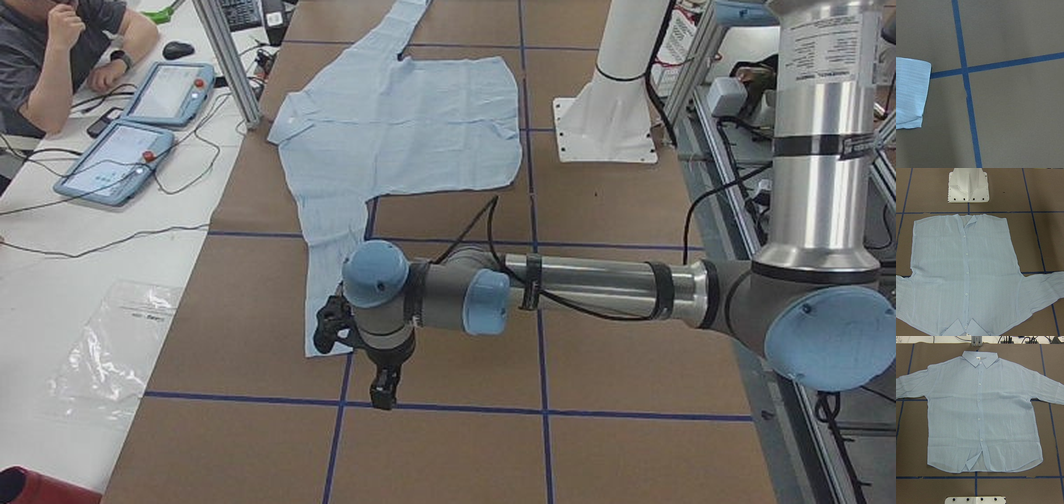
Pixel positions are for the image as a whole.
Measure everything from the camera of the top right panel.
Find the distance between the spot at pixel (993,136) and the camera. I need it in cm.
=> About 35.0 cm from the camera.
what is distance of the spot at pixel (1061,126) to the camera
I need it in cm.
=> Depth: 35.1 cm.
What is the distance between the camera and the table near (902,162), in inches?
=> Around 13.8 in.
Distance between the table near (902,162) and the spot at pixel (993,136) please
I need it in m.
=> 0.162 m or so.
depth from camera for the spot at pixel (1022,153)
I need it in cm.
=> 34.9 cm from the camera.
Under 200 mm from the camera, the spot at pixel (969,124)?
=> nope
